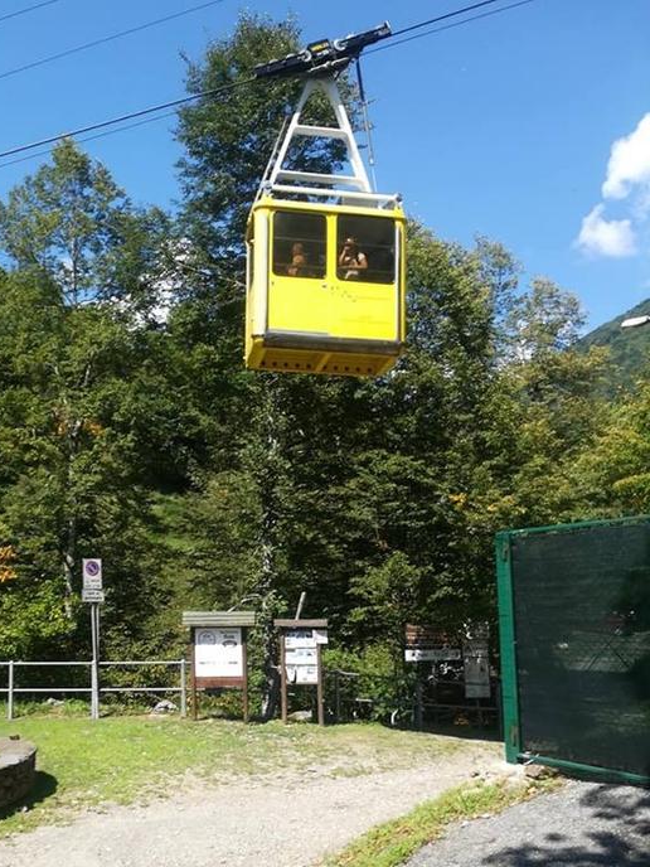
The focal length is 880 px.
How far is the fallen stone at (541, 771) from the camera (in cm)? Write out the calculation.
Edge pixels: (524, 767), (555, 776)
Real span ≈ 28.3 cm
Span in the image = √((555 - 524)² + (776 - 767)²) = 32 px
Distance from the camera = focal length × real span / span in the image = 880 × 28.3 / 32 = 778.2 cm
